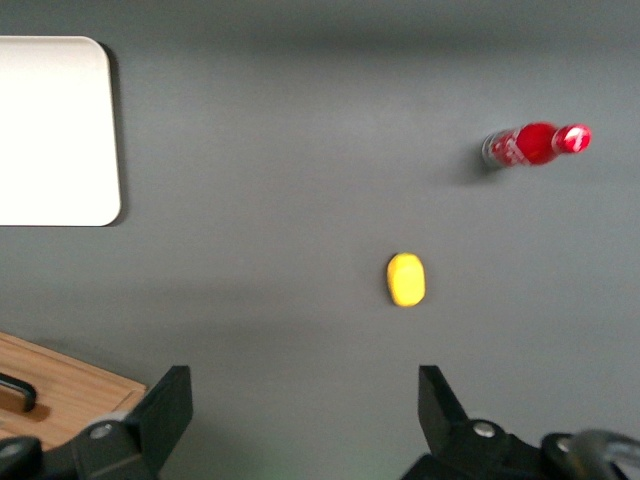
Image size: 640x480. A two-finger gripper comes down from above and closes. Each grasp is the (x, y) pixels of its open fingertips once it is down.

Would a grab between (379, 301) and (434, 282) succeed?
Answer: Yes

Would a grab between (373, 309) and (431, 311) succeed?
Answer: No

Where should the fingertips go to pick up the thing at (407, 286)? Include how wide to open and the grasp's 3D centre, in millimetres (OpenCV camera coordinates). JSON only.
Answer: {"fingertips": [[380, 280], [427, 274]], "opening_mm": 71, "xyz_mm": [119, 56, 581]}

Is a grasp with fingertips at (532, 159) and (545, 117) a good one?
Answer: No

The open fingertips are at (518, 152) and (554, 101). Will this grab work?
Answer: No

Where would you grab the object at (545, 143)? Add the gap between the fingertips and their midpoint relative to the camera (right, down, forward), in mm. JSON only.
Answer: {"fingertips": [[552, 108], [560, 174]], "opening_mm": 70, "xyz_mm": [247, -105, 407]}

